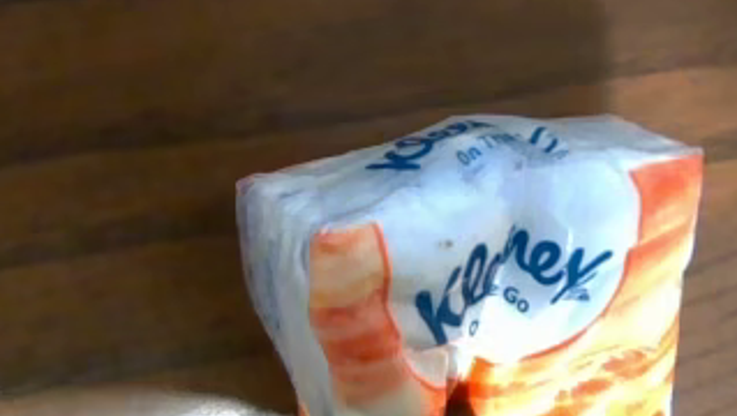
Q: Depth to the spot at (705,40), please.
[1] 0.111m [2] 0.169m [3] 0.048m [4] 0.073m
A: [1] 0.111m
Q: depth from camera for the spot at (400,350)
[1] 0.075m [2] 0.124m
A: [1] 0.075m
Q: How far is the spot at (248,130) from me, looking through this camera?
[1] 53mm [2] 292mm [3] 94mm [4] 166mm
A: [3] 94mm
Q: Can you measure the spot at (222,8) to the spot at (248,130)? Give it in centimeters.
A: 1.5cm.
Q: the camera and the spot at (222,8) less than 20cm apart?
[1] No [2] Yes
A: [2] Yes
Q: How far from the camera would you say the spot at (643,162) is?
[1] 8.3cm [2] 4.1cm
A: [1] 8.3cm
